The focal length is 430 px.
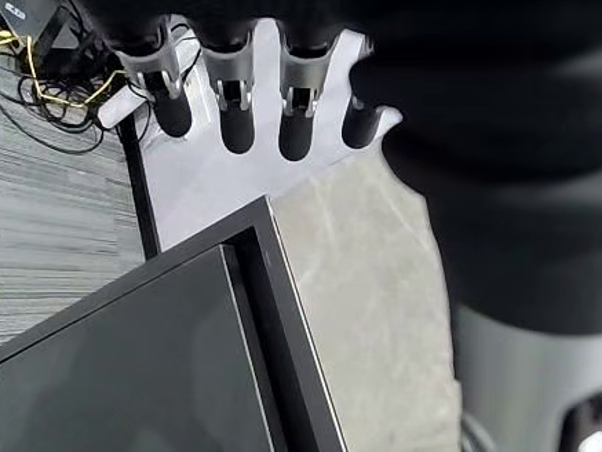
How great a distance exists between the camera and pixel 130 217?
0.94 meters

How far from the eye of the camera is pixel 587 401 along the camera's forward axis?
64 mm

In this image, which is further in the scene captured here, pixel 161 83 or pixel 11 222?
pixel 11 222

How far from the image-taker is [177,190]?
936 mm

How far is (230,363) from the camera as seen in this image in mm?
295

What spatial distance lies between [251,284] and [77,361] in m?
0.19

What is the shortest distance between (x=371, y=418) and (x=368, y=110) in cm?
17.7

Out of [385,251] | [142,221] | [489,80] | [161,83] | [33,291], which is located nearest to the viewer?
[489,80]

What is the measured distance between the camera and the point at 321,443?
0.852 feet

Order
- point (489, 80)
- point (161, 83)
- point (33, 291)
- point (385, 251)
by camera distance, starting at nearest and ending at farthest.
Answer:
point (489, 80) → point (161, 83) → point (385, 251) → point (33, 291)

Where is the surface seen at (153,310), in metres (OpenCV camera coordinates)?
(-0.117, 0.067, 0.336)

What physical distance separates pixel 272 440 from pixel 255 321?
0.07m

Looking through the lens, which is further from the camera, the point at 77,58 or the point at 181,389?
the point at 77,58

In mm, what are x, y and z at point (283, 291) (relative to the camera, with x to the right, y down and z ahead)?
(-12, 43, 282)

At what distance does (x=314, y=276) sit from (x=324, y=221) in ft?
0.12

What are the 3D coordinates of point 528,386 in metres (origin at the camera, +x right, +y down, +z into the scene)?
(0.032, 0.023, 0.064)

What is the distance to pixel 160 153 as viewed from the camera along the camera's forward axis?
96.7cm

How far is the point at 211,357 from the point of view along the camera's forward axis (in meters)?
0.30

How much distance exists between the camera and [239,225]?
1.011 ft

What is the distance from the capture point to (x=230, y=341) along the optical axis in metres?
0.30

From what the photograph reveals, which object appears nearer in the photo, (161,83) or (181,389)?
(161,83)

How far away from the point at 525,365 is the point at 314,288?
213mm

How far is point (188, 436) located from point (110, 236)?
0.67m
